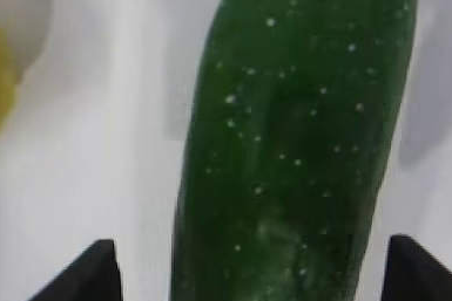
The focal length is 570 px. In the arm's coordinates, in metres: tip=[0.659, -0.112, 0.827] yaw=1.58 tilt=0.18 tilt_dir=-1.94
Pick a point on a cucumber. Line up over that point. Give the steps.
Cucumber: pixel (287, 190)
Spot straight below the gripper: (248, 277)
Offset right in the picture ≈ 0.008 m
Offset up in the picture ≈ 0.021 m
Picture right, in the arm's axes = (cos(yaw), sin(yaw)) = (cos(1.58), sin(1.58)) = (-0.009, 1.000)
Picture up, in the arm's axes = (-sin(yaw), cos(yaw)) = (-1.000, -0.009)
Move = offset right · picture right + offset up · picture up = 0.008 · (-0.009, 1.000) + 0.021 · (-1.000, -0.009) = (-0.021, 0.008) m
New position = tip + move = (0.659, -0.112) + (-0.021, 0.008) = (0.638, -0.104) m
Distance to move = √((-0.021)² + 0.008²) = 0.022 m
Lined up before the move (within 0.02 m)? 0.022 ≥ 0.02, so no
